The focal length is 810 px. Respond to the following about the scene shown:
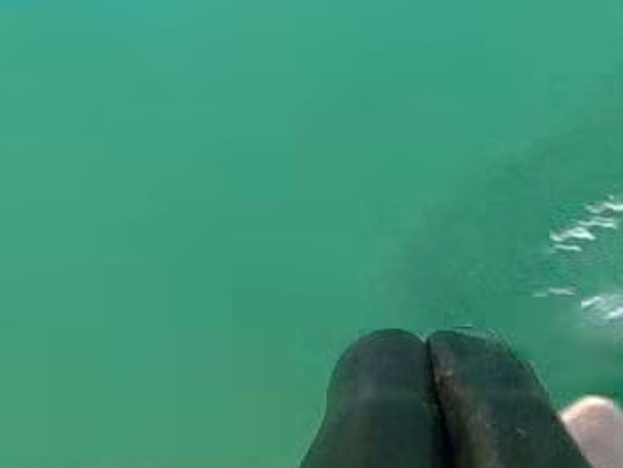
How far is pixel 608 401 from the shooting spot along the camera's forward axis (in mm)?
111

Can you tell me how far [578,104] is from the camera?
10.8 cm

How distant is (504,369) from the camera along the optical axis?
0.089 meters

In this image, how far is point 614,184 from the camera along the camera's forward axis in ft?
0.357

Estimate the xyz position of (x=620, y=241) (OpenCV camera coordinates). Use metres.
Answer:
(0.042, 0.001, 0.109)

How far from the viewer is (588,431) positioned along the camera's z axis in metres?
0.109

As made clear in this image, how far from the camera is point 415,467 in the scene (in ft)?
0.220

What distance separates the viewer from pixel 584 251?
0.109 metres

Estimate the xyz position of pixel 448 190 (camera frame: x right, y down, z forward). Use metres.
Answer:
(0.018, -0.006, 0.109)

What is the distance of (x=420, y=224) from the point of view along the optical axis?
10.9 cm

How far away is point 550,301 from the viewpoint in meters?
0.110
